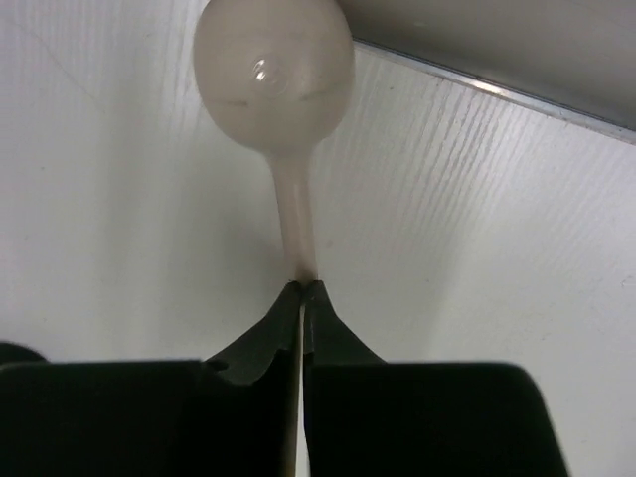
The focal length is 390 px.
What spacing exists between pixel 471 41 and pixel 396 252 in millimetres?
74

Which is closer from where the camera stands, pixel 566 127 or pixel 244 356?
pixel 244 356

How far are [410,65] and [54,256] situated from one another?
0.470 feet

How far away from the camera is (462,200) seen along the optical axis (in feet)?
0.462

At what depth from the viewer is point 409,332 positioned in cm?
16.6

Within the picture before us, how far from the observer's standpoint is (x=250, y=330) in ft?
0.321

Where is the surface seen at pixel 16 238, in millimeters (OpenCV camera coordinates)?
(-111, -1, 142)

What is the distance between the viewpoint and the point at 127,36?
0.114 m

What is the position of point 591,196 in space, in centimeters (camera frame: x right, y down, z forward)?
(9.9, -1.6, 14.1)

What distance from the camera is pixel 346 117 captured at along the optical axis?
0.127 meters

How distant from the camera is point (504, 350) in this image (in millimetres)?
172

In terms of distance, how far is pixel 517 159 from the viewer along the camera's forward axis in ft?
0.441

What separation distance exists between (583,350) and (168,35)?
0.204 m

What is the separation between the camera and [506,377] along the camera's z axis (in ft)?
0.108

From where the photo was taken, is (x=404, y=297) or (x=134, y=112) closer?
(x=134, y=112)

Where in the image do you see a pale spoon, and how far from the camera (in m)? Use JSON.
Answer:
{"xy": [275, 80], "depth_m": 0.110}

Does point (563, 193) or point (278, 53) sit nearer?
point (278, 53)

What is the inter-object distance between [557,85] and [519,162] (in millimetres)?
27
